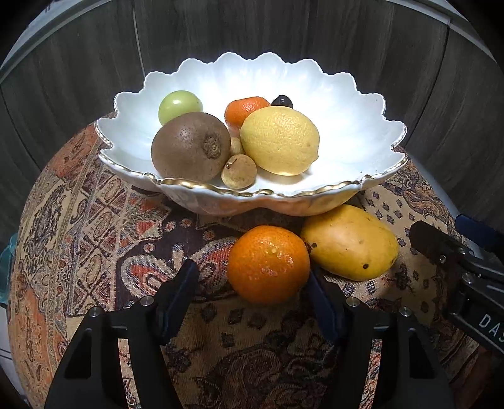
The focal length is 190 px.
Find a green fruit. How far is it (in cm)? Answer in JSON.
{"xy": [179, 103], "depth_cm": 15.8}
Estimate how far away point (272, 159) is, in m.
0.131
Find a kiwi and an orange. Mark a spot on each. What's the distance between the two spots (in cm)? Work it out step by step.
Kiwi: pixel (191, 147), depth ~ 11.0 cm
Orange: pixel (268, 263), depth ~ 9.1 cm
Offset across the image ~ 7.8 cm
Depth offset = 11.0 - 9.1 = 1.9 cm
Distance = sqrt(offset across the image**2 + depth offset**2) = sqrt(7.8**2 + 1.9**2) = 8.0 cm
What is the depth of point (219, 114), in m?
0.217
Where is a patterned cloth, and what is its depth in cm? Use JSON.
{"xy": [102, 242], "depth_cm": 12.4}
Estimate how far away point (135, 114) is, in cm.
15.7
